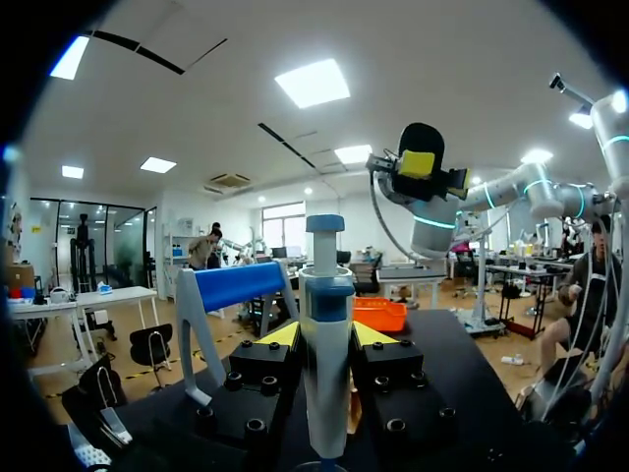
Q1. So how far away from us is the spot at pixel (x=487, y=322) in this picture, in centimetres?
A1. Around 179.4 centimetres

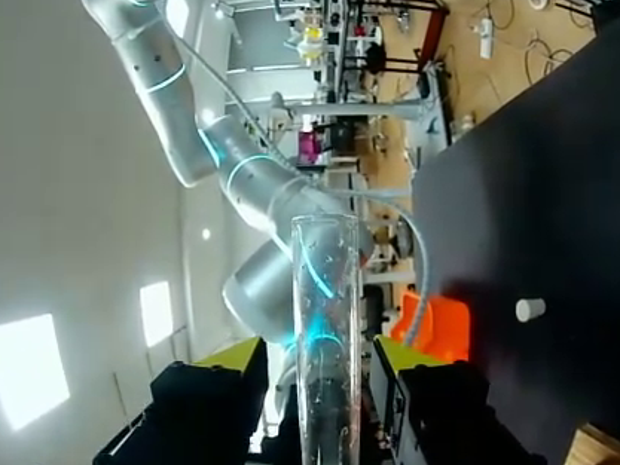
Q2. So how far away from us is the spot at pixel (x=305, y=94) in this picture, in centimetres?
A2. Around 544.0 centimetres

